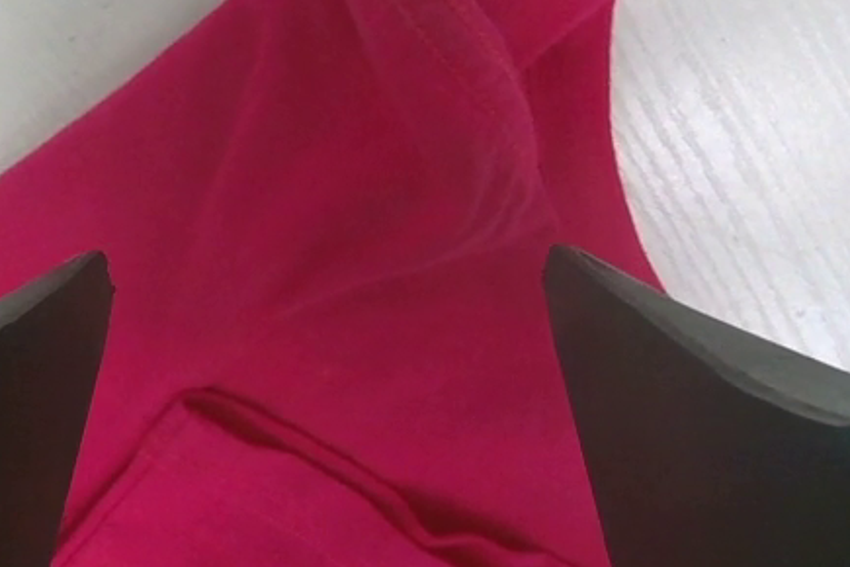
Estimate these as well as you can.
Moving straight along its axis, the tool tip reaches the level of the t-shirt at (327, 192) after 3 cm.
